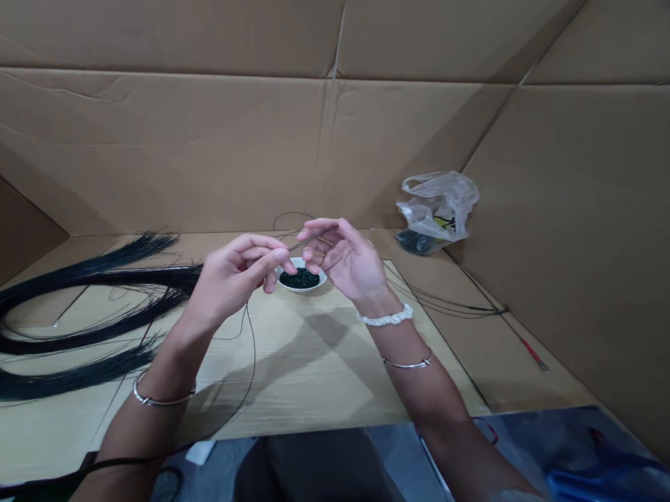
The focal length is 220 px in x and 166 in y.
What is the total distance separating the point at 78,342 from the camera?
307 millimetres

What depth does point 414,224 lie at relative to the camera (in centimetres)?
51.6

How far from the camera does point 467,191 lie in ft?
1.77

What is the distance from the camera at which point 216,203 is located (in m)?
0.56

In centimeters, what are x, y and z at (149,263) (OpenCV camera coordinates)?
(-45.4, 4.0, 46.6)

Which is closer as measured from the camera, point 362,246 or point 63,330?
point 362,246

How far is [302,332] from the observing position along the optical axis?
1.315 ft

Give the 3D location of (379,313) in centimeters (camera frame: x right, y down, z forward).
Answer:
(4.8, 9.5, 25.9)

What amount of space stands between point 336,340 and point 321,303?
0.325ft

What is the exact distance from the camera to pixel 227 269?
0.597ft

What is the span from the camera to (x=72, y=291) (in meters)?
0.39

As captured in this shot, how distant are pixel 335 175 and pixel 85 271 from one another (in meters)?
0.68

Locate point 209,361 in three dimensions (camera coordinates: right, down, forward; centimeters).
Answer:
(-20.9, 24.6, 33.2)

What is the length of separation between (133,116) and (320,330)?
2.176 ft

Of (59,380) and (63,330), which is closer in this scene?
(59,380)

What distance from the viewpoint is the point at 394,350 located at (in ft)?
0.90

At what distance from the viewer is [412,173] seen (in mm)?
582

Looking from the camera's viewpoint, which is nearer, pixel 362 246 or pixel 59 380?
pixel 362 246

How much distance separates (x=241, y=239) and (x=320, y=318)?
31.3 cm

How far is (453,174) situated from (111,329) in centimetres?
80.7

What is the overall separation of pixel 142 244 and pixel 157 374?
0.53m

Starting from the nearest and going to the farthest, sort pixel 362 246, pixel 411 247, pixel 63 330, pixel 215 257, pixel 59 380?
pixel 215 257, pixel 362 246, pixel 59 380, pixel 63 330, pixel 411 247

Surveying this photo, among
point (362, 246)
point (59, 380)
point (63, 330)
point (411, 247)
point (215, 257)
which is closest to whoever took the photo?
point (215, 257)
